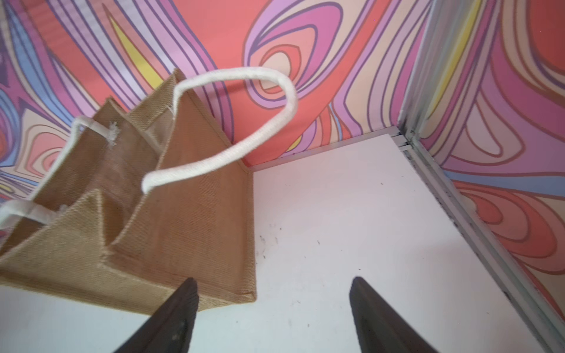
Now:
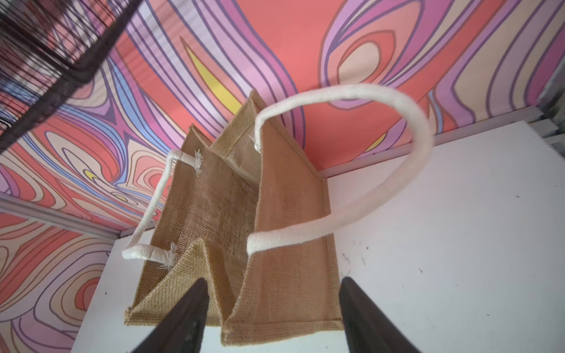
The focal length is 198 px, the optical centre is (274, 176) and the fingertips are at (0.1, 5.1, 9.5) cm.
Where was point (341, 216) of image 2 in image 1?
[230, 151]
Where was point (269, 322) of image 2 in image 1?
[165, 271]
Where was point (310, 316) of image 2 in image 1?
[218, 283]
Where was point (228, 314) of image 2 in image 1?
[111, 241]
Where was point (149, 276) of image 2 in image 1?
[23, 233]
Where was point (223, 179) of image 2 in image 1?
[144, 160]
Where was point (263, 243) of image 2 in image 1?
[157, 178]
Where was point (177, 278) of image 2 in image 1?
[61, 231]
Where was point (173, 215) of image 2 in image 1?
[70, 178]
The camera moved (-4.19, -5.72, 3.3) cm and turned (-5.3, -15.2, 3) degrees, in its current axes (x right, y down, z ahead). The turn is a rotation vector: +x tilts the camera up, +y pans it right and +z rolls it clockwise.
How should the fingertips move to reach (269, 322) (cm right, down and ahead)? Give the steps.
Match in image 1: (165, 271)
Lens distortion: small
Corrected for the turn = (165, 271) rotated by (5.3, 15.2, -3) degrees = (232, 245)
Parallax in y = 245 - 322 = -77 px
Pixels from centre = 245 - 176 = 69 px
Depth = (focal length × move down - pixels from centre × move ahead) / parallax = (198 × (-5.72) - 69 × 3.3) / (-77) = (-1132.56 - 227.7) / (-77) = -1360.26 / (-77) = 17.7 cm
Right of the camera ≈ -0.4 cm
Down from the camera ≈ 12.2 cm
Offset = (right, down, depth) - fingertips = (-0.4, 12.2, 17.7) - (0.1, 5.1, 9.5) = (-0.5, 7.1, 8.2) cm
If I closed now, would that point be between the fingertips? no
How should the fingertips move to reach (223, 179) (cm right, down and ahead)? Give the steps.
Match in image 1: (144, 160)
Lens distortion: small
Corrected for the turn = (144, 160) rotated by (5.3, 15.2, -3) degrees = (208, 149)
Parallax in y = 149 - 179 = -30 px
Pixels from centre = 149 - 176 = -27 px
Depth = (focal length × move down - pixels from centre × move ahead) / parallax = (198 × (-5.72) - (-27) × 3.3) / (-30) = (-1132.56 - (-89.1)) / (-30) = -1043.46 / (-30) = 34.8 cm
Right of the camera = (x - centre x) × depth / focal length = (223 - 274) × 34.8 / 198 = -9.0 cm
Down from the camera = (y - centre y) × depth / focal length = (179 - 176) × 34.8 / 198 = 0.5 cm
Offset = (right, down, depth) - fingertips = (-9.0, 0.5, 34.8) - (0.1, 5.1, 9.5) = (-9.1, -4.6, 25.3) cm
If I closed now, would that point be between the fingertips? no
